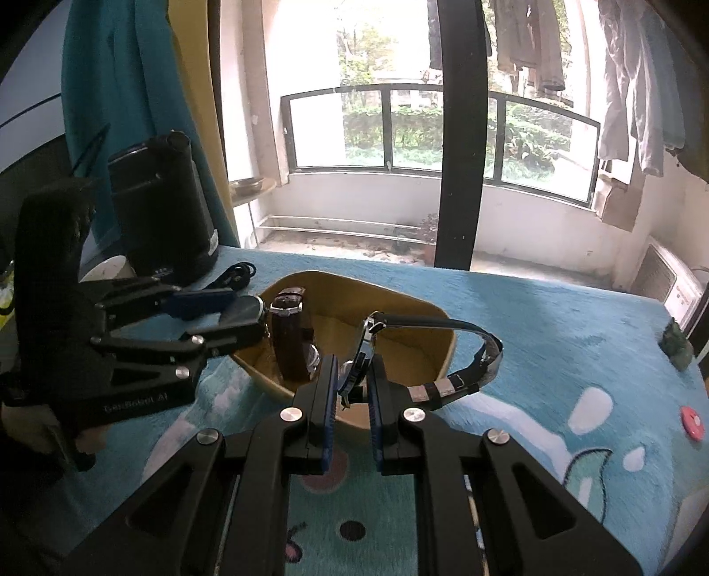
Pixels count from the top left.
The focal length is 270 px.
**I want the one farther from the camera, the point at (505, 266) or the point at (367, 358).**
point at (505, 266)

**What is the true 3D distance from the point at (505, 266) to the point at (373, 93) (cm)? Roughly is fine. Number only.**
142

**In three-dimensional space, how far apart are the point at (367, 358) and the point at (306, 195) (cm)? Roughly is fine. Number only.**
197

**From this vantage point, how far off is the point at (274, 359) (cm)? Roughly is fine. Number only.**
23

**Tell me if the point at (306, 195) is nearer to the camera than 400 centimeters.**
yes

**How far away from the viewer does the point at (278, 453) sit (cm)? Roughly is fine. Number only.**
6

**How far is the point at (501, 184) away from the point at (274, 359) (cm)? Roughly is fine. Number only.**
177

**How far into the scene is the point at (373, 93), counting from the camera (cm)? Roughly is fine. Number only.**
140

